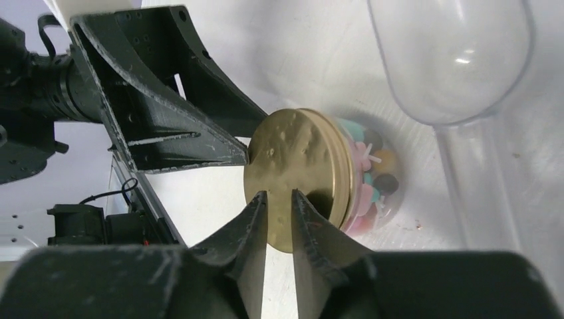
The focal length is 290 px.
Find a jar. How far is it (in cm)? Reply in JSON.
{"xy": [318, 154], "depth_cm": 14.5}
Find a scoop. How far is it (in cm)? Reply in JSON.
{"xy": [455, 43], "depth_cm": 16.1}
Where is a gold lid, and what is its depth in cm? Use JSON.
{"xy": [298, 151], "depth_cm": 15.5}
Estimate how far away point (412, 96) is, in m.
0.178
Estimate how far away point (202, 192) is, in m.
0.375
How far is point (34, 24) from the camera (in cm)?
54.1
